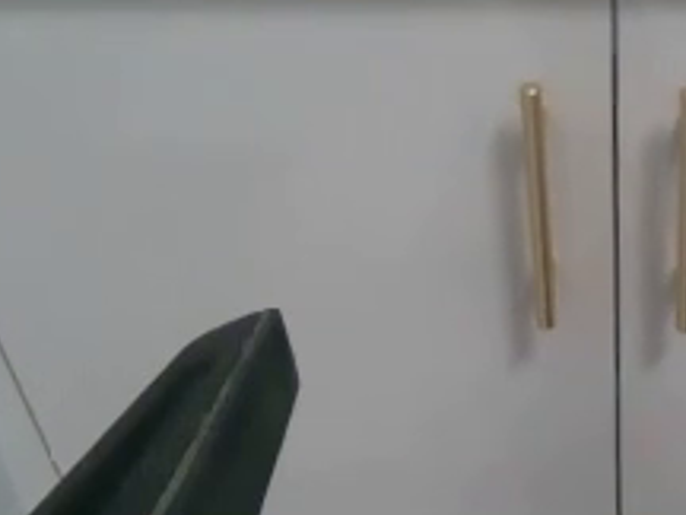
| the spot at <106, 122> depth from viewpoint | 23 in |
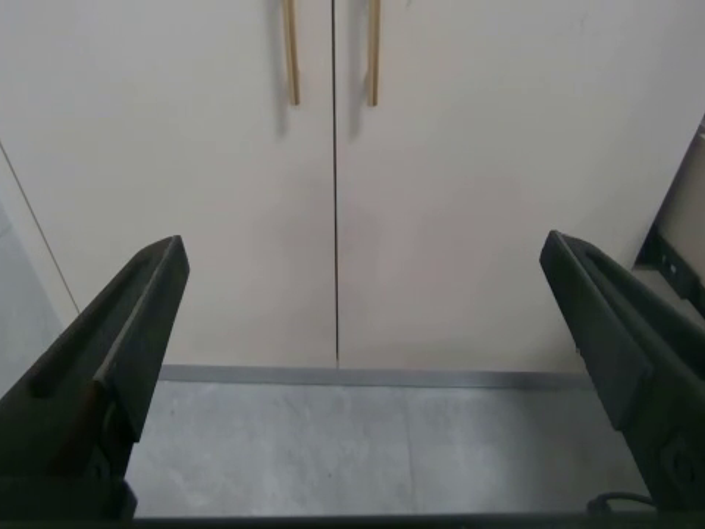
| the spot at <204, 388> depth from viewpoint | 34 in |
